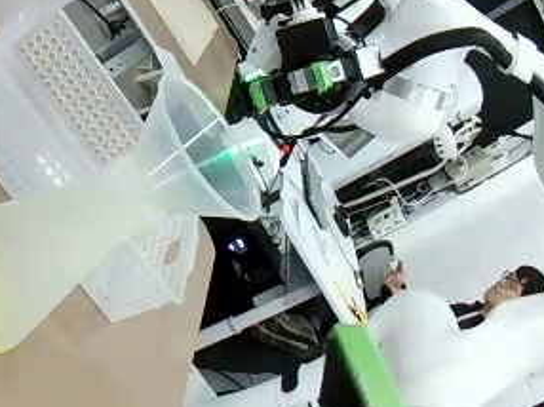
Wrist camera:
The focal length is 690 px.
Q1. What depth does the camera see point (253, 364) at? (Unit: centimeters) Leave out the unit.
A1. 247.6

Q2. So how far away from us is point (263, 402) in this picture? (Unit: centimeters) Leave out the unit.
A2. 88.7

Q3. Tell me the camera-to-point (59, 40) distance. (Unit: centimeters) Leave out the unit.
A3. 69.5

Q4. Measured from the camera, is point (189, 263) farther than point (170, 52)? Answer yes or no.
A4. No.

